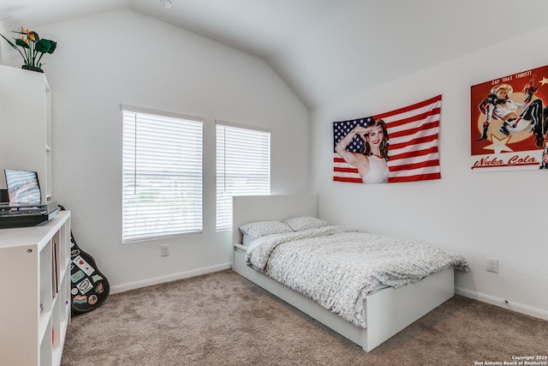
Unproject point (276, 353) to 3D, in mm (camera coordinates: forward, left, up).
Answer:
(1724, -14, -1104)

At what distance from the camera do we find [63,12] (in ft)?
7.61

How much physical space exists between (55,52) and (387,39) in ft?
10.5

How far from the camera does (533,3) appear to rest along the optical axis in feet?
6.71

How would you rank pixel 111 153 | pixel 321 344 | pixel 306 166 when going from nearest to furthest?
pixel 321 344
pixel 111 153
pixel 306 166

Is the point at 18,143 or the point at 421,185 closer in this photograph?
the point at 18,143

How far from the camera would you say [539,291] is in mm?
2160

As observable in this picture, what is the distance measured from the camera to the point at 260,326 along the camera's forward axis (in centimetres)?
205

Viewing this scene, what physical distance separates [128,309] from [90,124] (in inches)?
68.9

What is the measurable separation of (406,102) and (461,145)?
2.53 ft

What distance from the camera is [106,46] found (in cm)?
264

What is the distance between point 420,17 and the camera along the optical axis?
2.46m

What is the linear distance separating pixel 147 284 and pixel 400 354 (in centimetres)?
243

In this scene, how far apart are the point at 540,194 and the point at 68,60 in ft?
13.9

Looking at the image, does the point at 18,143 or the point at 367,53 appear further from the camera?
the point at 367,53

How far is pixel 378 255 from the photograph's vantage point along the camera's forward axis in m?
2.21

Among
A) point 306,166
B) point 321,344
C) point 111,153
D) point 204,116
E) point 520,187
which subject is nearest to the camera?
point 321,344

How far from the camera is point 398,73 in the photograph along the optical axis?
9.96ft

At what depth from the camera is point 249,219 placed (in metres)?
3.44

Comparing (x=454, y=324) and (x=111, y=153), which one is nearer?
(x=454, y=324)

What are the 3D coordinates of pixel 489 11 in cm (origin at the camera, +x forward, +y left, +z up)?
(221, -179, 142)

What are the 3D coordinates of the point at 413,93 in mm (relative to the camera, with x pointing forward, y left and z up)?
(2973, -1555, 995)

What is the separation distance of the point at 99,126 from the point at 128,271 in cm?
148
